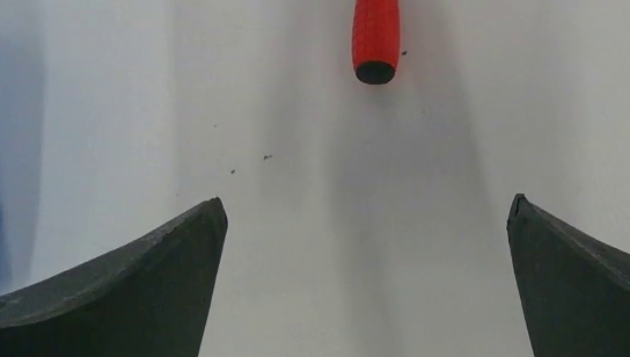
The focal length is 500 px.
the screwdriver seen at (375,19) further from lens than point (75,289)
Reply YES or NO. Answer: YES
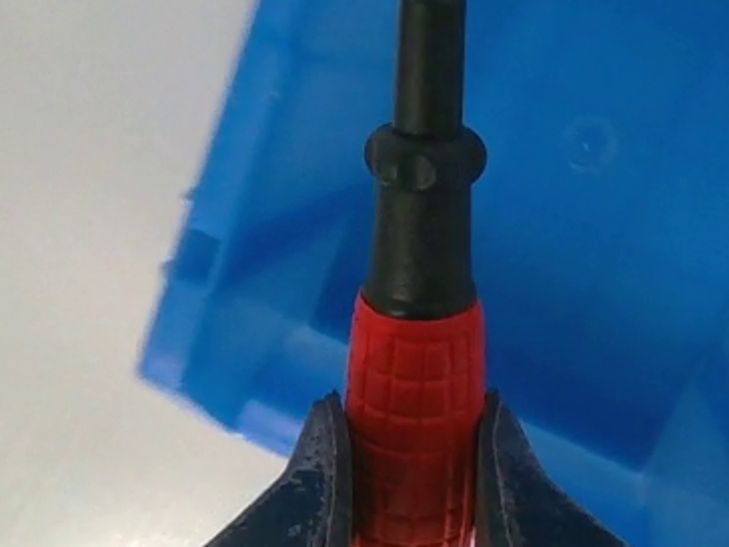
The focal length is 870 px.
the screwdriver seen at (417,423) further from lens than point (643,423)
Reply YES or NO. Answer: NO
